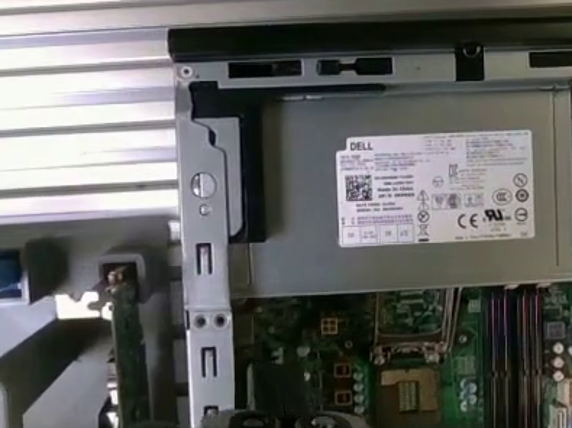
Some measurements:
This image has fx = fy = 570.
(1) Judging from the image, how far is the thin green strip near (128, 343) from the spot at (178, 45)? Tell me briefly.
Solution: Roughly 17.0 centimeters.
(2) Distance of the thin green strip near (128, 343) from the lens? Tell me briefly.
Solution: I'd say 30.3 centimeters.
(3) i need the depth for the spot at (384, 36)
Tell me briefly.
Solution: Roughly 21.6 centimeters.
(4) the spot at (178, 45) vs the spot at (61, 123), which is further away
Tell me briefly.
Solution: The farther one is the spot at (61, 123).
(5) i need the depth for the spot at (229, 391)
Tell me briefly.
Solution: Around 20.7 centimeters.
